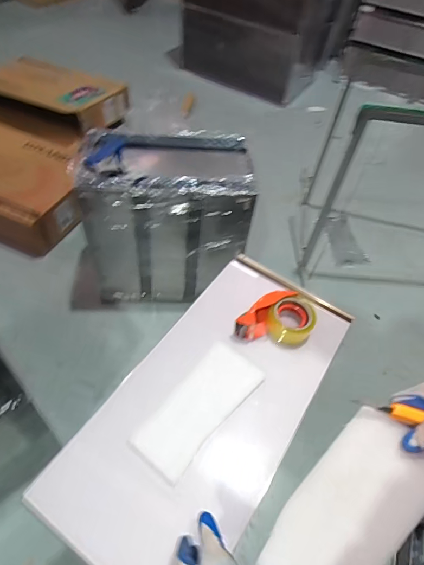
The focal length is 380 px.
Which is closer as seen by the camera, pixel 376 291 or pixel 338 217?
pixel 376 291

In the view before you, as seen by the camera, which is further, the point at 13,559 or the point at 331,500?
the point at 13,559

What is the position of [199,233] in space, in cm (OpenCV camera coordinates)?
(-4.2, -17.0, 131.0)

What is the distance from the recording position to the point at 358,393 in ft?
4.774

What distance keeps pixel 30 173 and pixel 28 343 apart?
677 mm

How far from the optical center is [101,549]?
1.969ft

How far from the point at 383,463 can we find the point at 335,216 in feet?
5.440

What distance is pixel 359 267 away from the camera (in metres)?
1.831

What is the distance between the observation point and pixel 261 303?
0.856m

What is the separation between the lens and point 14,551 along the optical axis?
1.015 metres

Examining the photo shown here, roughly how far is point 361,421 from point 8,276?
135.2cm

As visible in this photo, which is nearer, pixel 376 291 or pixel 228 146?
pixel 228 146

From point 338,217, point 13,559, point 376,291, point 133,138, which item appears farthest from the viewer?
point 338,217

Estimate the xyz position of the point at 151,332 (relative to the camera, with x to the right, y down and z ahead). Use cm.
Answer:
(-24.1, 19.6, 149.0)

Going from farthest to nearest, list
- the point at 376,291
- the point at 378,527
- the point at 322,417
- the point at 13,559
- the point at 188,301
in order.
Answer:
1. the point at 376,291
2. the point at 188,301
3. the point at 322,417
4. the point at 13,559
5. the point at 378,527

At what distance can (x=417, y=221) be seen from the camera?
2.054 metres

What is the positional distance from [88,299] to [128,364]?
0.309 metres

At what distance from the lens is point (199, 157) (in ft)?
4.409

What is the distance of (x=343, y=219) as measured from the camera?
200.2 centimetres

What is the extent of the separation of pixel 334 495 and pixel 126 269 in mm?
1062

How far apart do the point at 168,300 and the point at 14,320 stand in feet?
1.874

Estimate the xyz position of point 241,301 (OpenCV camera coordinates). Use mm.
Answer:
(74, 48, 959)

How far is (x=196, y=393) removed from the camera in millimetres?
790
